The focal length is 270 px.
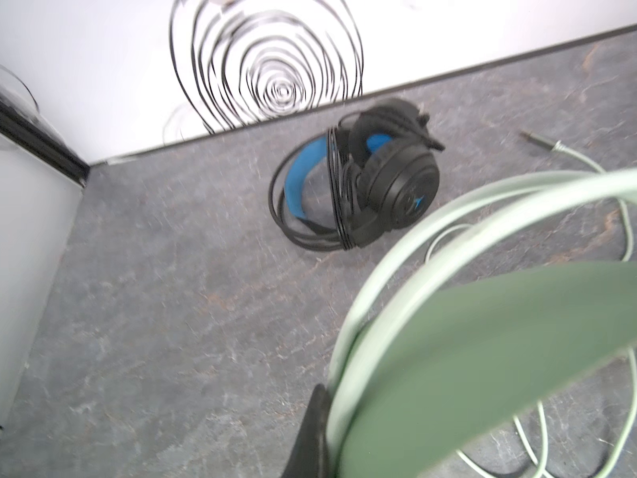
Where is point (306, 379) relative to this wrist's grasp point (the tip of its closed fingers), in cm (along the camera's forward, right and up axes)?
(20.4, -1.8, -9.3)

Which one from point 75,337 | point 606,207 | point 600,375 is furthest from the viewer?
point 75,337

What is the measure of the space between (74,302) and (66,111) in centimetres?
32.0

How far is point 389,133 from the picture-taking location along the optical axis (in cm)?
30.6

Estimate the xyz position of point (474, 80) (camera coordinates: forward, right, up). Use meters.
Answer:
(0.432, 0.263, 0.248)

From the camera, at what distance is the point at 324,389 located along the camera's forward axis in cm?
8.7

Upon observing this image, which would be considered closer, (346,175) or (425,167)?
(425,167)

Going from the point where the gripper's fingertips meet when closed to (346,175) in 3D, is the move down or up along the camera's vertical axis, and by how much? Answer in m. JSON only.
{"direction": "up", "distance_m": 0.123}

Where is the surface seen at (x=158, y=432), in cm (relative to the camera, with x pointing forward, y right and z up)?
(30.9, -17.8, -20.2)

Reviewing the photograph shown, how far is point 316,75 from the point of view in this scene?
0.478 metres

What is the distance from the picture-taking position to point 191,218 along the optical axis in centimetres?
43.4

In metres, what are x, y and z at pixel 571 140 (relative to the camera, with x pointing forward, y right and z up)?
(0.348, 0.352, 0.128)

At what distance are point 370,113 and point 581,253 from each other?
0.288 meters

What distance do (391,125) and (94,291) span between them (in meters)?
0.466

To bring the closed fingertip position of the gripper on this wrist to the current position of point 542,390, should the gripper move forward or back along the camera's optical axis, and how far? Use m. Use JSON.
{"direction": "back", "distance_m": 0.045}

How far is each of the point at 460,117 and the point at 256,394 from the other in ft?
1.509

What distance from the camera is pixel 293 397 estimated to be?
29.2cm

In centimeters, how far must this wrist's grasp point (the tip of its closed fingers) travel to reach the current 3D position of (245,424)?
25.4

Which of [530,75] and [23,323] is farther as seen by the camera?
[23,323]

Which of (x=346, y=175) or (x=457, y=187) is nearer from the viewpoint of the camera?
(x=346, y=175)

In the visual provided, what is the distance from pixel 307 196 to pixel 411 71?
0.300 metres

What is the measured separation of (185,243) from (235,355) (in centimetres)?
18.3

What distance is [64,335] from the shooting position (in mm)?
391

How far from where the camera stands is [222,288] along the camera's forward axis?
14.51 inches

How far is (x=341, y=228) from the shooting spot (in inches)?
11.82

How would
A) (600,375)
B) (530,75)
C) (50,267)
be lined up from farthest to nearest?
1. (50,267)
2. (530,75)
3. (600,375)

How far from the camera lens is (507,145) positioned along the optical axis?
0.365 metres
